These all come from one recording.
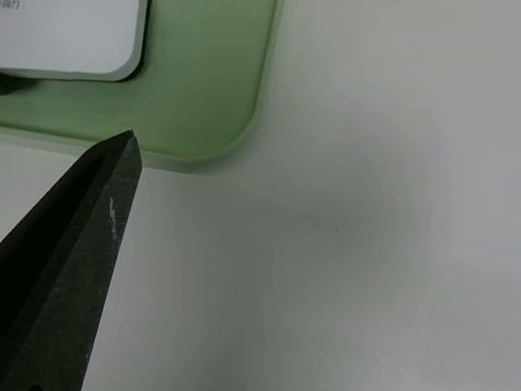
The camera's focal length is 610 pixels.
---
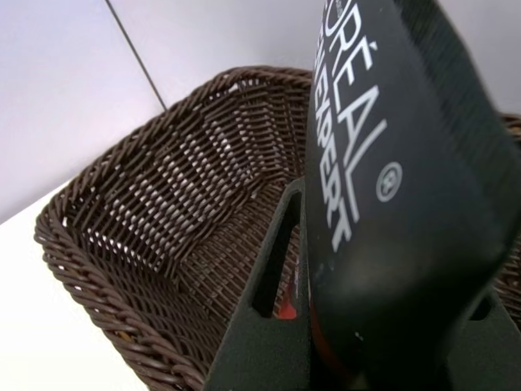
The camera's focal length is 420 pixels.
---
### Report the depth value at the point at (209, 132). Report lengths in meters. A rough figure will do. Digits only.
0.34

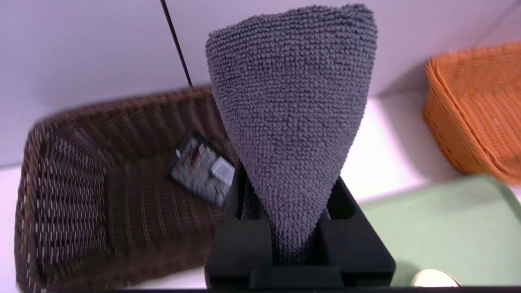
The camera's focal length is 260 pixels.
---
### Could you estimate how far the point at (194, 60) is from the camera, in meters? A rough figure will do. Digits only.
0.28

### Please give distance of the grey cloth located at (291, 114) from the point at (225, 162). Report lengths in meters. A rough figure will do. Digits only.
0.26

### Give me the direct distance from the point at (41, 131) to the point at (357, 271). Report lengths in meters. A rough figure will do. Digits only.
0.35

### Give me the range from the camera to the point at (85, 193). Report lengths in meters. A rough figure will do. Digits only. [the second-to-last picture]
0.29

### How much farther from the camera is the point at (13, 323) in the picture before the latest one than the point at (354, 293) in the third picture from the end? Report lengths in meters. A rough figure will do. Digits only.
0.07

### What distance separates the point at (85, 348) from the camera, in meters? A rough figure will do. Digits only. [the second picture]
0.32

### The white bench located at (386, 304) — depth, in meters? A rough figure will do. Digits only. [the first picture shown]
0.29

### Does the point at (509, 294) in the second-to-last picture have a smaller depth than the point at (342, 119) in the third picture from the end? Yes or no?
yes

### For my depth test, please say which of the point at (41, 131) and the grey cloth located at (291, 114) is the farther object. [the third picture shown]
point at (41, 131)

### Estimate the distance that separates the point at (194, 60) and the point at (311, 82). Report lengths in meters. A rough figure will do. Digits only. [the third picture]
0.24

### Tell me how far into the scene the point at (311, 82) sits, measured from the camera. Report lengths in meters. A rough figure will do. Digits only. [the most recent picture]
0.07

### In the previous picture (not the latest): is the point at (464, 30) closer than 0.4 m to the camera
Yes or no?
yes

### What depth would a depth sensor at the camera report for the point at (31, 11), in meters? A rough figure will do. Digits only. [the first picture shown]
0.31

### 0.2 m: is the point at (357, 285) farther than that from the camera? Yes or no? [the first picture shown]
yes

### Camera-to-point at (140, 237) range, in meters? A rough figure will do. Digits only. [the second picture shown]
0.31

